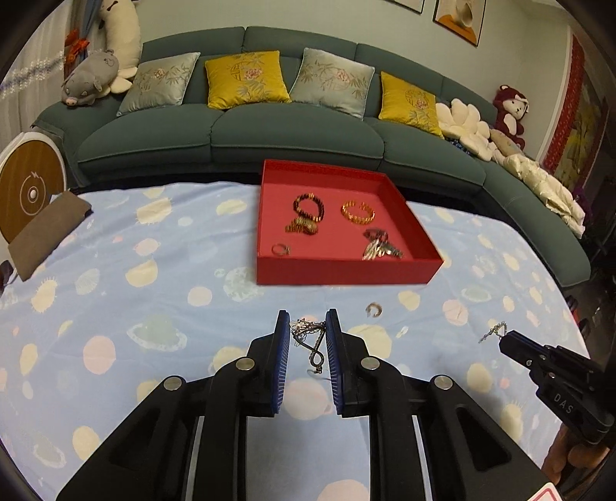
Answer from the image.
Where along the depth axis is point x=295, y=188, counting from the camera? Roughly is fine.
44 cm
Does point x=442, y=366 lie beyond 40 cm of the camera? True or false?
false
Point x=399, y=343 is how far from the camera? Roughly is fine.
24 cm
